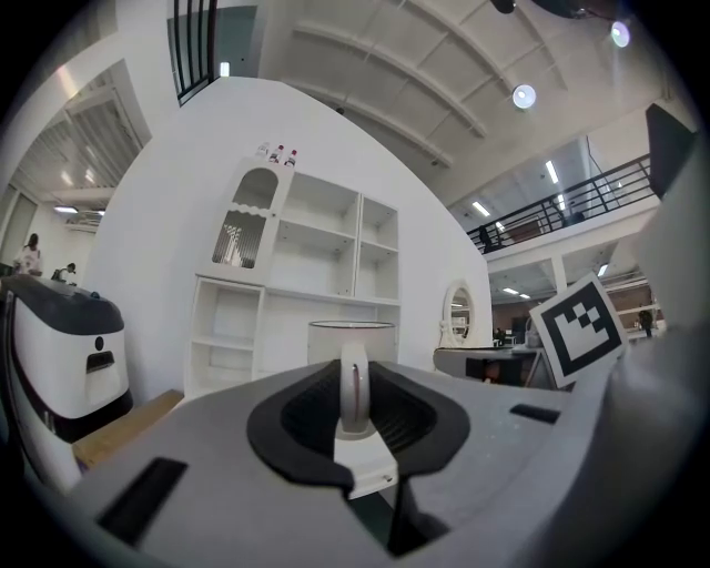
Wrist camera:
Prompt: Which one is deeper in the image, the spot at (327, 308) or the spot at (345, 179)?
Response: My answer is the spot at (345, 179).

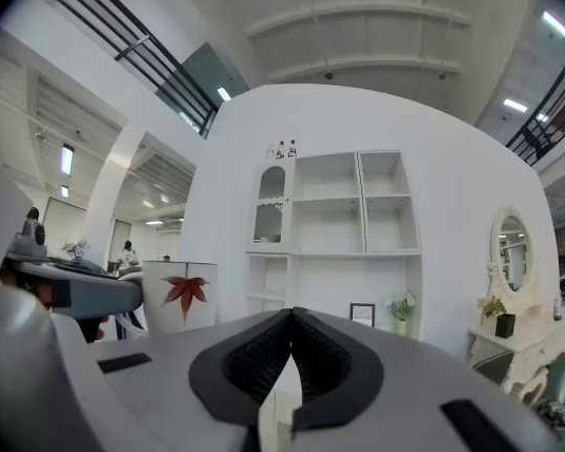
Prompt: Which one is deeper in the image, the spot at (410, 331) or the spot at (193, 124)?
Response: My answer is the spot at (193, 124).

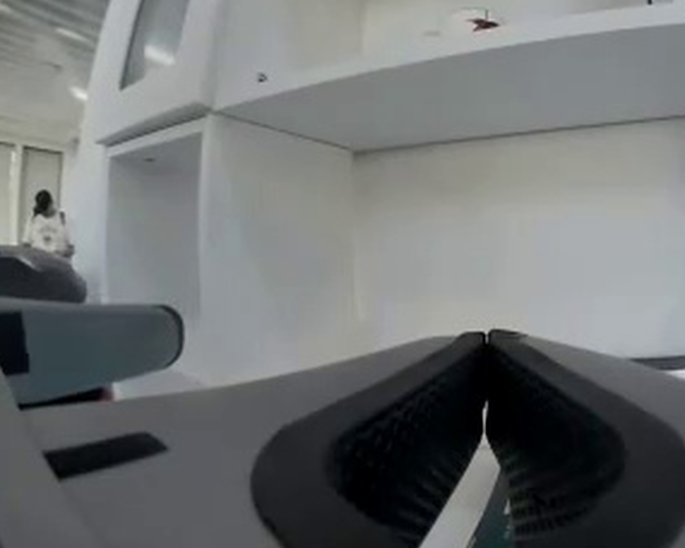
Prompt: Which one is deeper in the image, the spot at (585, 85) or the spot at (573, 8)?
Response: My answer is the spot at (573, 8).

